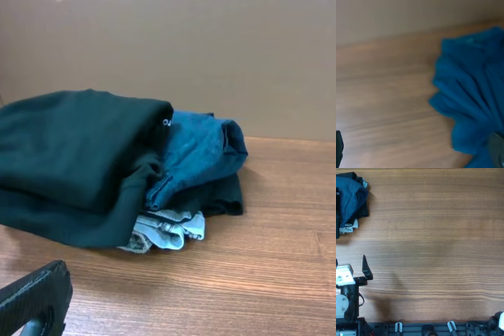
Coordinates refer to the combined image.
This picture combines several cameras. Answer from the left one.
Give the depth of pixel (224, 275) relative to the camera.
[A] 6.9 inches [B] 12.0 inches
B
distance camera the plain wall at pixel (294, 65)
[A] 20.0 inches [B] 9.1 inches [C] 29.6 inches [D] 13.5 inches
A
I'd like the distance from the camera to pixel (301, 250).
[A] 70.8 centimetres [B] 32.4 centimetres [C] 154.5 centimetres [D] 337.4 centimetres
B
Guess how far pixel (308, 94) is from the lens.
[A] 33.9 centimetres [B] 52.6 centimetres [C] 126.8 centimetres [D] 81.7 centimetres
B
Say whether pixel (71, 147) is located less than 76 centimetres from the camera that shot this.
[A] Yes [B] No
A
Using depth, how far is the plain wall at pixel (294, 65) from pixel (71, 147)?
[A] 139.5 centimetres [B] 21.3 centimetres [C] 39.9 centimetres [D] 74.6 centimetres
C
